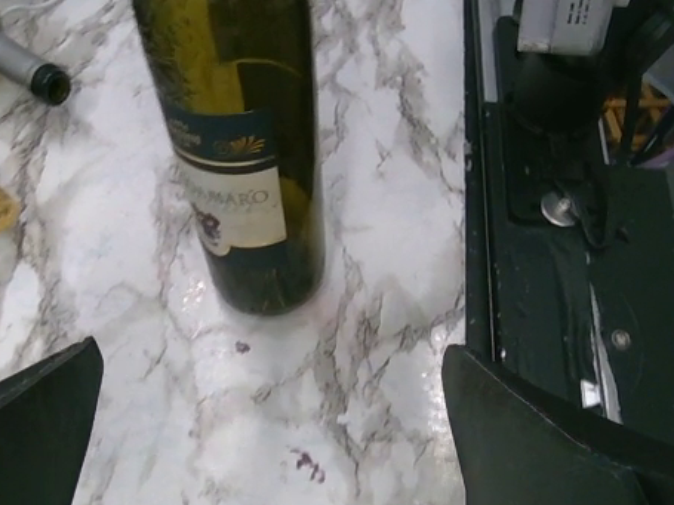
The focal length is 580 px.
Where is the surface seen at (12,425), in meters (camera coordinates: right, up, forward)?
(-0.058, -0.031, 0.098)

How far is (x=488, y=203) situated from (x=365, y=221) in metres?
0.09

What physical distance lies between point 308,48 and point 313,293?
0.17 m

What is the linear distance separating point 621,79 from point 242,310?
27.3 centimetres

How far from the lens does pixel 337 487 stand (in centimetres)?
32.3

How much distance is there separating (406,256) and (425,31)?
218mm

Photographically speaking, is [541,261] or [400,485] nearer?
[400,485]

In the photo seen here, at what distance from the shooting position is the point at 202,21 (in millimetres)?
217

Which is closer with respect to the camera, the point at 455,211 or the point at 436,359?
the point at 436,359

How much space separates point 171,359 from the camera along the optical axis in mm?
354

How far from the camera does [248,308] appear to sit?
0.35m

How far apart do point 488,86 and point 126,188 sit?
29.2 cm

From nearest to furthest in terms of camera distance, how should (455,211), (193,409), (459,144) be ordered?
(193,409) < (455,211) < (459,144)

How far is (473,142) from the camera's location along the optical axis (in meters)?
0.45

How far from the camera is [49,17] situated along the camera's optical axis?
0.49 metres

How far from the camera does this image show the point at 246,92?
238 millimetres

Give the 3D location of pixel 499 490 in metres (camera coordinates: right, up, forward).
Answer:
(0.031, -0.045, 0.109)

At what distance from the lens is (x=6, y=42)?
40.4 centimetres

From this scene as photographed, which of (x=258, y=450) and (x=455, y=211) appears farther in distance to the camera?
(x=455, y=211)

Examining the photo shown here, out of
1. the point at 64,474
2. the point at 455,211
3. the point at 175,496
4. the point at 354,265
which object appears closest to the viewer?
the point at 64,474

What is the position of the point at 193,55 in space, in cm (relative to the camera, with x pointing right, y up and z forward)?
(-5.6, 7.6, 22.5)

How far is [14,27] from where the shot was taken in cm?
48.7

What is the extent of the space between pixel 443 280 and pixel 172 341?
0.594ft
